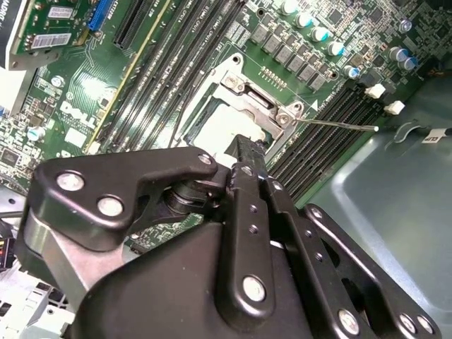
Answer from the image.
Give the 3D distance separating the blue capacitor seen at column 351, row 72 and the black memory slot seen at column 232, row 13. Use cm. 8.8 cm
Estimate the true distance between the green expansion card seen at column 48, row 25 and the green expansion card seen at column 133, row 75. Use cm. 6.4 cm
